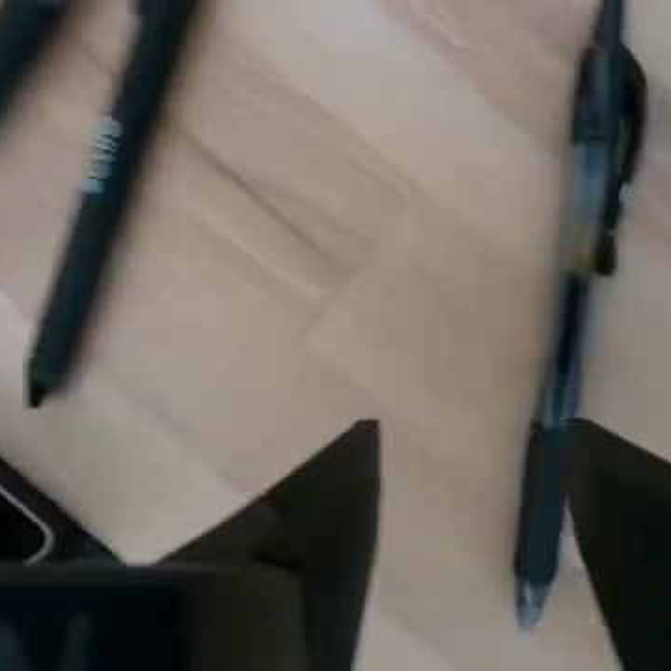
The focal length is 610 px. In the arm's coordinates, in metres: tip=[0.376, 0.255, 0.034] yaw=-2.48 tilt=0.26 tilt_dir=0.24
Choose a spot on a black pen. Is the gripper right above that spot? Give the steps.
Black pen: at (114, 146)
Going straight down, the gripper lands at: (492, 385)
Offset right in the image ≈ -0.087 m
Offset up in the image ≈ 0.053 m
Image right, in the arm's axes = (cos(yaw), sin(yaw)) = (cos(-2.48), sin(-2.48)) = (-0.789, -0.614)
Image up, in the arm's axes = (-sin(yaw), cos(yaw)) = (0.614, -0.789)
Move = offset right * image right + offset up * image up = -0.087 * (-0.789, -0.614) + 0.053 * (0.614, -0.789) = (0.101, 0.012) m
New position = tip + move = (0.376, 0.255) + (0.101, 0.012) = (0.477, 0.267) m
Distance to move = sqrt(0.101^2 + 0.012^2) = 0.102 m
Lined up (within 0.02 m)? 0.102 >= 0.02, so no
